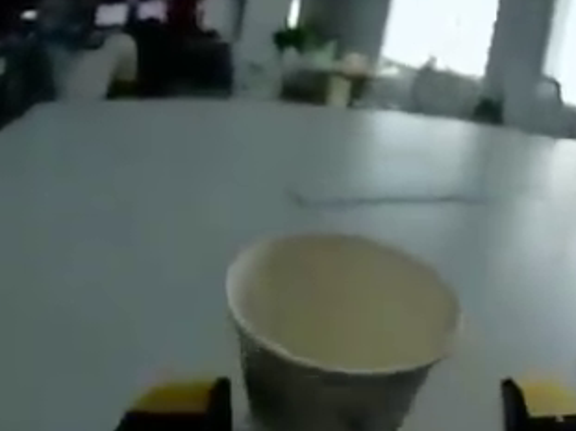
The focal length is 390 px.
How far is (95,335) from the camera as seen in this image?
0.19 m

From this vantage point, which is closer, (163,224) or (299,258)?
(299,258)

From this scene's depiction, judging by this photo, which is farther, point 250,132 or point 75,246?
point 250,132

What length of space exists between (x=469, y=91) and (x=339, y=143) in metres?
2.38

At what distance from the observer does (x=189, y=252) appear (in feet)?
0.91

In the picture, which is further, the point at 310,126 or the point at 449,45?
the point at 449,45

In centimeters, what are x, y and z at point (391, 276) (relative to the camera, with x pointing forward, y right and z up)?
(13.5, 3.7, -2.2)

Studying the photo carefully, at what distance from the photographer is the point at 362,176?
47.6 centimetres

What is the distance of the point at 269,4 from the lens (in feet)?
16.75

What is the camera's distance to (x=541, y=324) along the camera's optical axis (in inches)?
8.70

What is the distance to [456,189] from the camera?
476 millimetres

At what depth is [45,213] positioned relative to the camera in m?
0.31

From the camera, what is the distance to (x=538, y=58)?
2315mm

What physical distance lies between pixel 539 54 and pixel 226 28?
14.178 feet

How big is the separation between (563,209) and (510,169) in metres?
0.19

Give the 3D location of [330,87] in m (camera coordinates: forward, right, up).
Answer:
(3.740, 0.393, 1.266)

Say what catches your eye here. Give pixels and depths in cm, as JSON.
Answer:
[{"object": "white table", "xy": [89, 245], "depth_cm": 27.1}, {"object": "white paper cup", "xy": [339, 350], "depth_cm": 14.4}]

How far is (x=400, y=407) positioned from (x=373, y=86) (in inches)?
129.91
